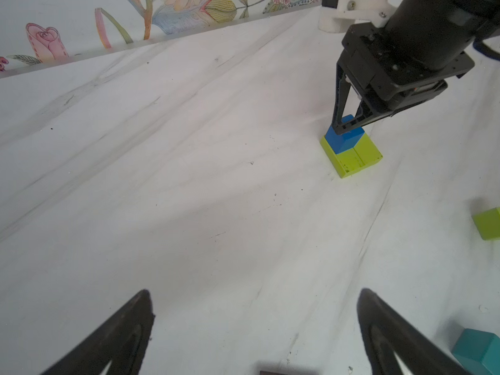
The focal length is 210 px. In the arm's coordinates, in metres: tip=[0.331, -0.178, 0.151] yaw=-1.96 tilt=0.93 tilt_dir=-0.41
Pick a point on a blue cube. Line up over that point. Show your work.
Blue cube: pixel (342, 142)
Going straight down, the gripper lands at: (249, 298)
Error right in the picture ≈ 0.115 m
Error up in the picture ≈ 0.161 m
Picture right, in the arm's axes = (cos(yaw), sin(yaw)) = (cos(-1.96), sin(-1.96)) = (-0.379, -0.925)
Picture up, in the arm's axes = (-sin(yaw), cos(yaw)) = (0.925, -0.379)
Move = error right × picture right + error up × picture up = 0.115 × (-0.379, -0.925) + 0.161 × (0.925, -0.379) = (0.105, -0.167) m
Target = tip + move = (0.331, -0.178) + (0.105, -0.167) = (0.436, -0.345) m
Distance to move = √(0.105² + (-0.167)²) = 0.197 m
Lined up before moving (within 0.02 m)? 0.197 ≥ 0.02, so no
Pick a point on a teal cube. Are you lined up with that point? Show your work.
Teal cube: pixel (486, 357)
Going straight down, the gripper lands at: (249, 298)
Error right in the picture ≈ 0.206 m
Error up in the picture ≈ -0.045 m
Picture right, in the arm's axes = (cos(yaw), sin(yaw)) = (cos(-1.96), sin(-1.96)) = (-0.379, -0.925)
Picture up, in the arm's axes = (-sin(yaw), cos(yaw)) = (0.925, -0.379)
Move = error right × picture right + error up × picture up = 0.206 × (-0.379, -0.925) + (-0.045) × (0.925, -0.379) = (-0.120, -0.173) m
Target = tip + move = (0.331, -0.178) + (-0.120, -0.173) = (0.211, -0.351) m
Distance to move = √((-0.120)² + (-0.173)²) = 0.211 m
Lined up (within 0.02 m)? 0.211 ≥ 0.02, so no
